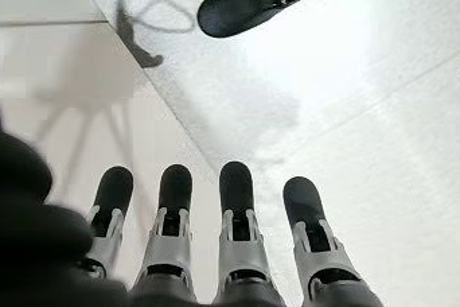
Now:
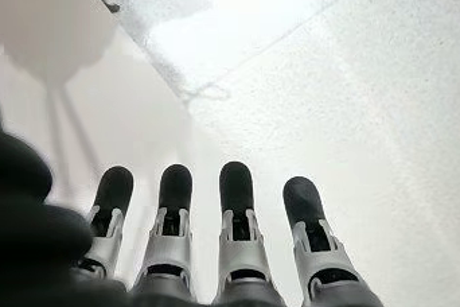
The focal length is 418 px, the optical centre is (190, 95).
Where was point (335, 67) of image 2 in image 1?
[404, 159]
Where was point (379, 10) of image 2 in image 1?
[453, 98]
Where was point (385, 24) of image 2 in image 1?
out of view
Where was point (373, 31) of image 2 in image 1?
[446, 121]
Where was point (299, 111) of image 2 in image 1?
[362, 206]
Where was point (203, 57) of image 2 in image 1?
[255, 141]
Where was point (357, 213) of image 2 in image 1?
out of view
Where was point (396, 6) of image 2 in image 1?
out of view
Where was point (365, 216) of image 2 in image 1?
out of view
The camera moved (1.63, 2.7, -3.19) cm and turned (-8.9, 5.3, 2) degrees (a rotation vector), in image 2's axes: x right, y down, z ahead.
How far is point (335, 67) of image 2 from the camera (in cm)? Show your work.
Match in image 1: (404, 159)
Lens distortion: too large to triangulate
Depth ≈ 64.6 cm
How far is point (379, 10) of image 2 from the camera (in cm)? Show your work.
Match in image 1: (453, 98)
Lens distortion: too large to triangulate
Depth ≈ 62.2 cm
